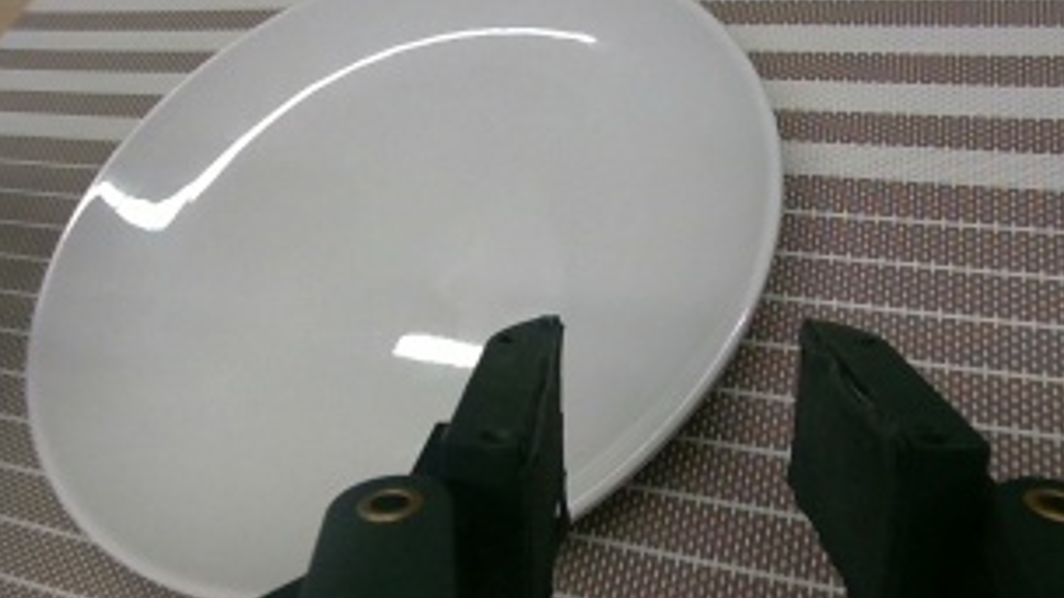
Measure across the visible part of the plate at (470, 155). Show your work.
Actual span ≈ 19.6 cm
Edge pixels: (28, 360), (780, 163)
Span in pixels = √((780 − 28)² + (360 − 163)²) = 777 px
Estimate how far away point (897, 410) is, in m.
0.075
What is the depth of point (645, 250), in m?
0.189
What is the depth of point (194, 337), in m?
0.209
